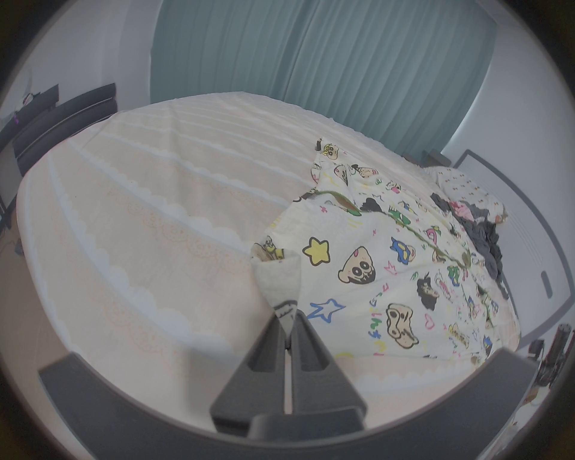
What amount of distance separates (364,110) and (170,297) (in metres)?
1.676

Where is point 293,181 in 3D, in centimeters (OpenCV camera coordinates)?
(1.1, -7.3, 22.8)

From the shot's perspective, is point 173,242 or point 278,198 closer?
point 173,242

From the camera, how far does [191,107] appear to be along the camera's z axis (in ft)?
1.304

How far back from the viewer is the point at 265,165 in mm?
237

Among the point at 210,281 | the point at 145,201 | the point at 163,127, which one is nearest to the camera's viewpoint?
the point at 210,281

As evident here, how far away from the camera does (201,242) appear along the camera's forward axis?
12.0 cm

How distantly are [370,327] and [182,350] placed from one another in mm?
133

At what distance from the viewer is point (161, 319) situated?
0.074 m

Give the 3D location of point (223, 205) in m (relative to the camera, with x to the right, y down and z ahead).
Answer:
(-0.066, -0.026, 0.155)

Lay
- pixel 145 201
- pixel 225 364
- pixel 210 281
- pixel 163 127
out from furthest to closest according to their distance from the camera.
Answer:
pixel 163 127
pixel 145 201
pixel 210 281
pixel 225 364

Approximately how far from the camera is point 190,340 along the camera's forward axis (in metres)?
0.074

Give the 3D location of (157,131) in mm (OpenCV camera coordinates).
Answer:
(-272, -209, 233)

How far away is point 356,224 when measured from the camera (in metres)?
0.148

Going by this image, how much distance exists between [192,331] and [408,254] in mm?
252

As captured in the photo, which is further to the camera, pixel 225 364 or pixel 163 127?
pixel 163 127

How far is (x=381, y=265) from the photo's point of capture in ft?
0.479

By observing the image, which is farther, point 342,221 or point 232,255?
point 342,221

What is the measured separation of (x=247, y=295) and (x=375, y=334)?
0.106 m

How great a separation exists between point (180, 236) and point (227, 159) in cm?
15.2

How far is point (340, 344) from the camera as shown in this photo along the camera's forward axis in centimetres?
8.9

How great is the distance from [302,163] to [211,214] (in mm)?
204

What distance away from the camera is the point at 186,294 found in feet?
0.298
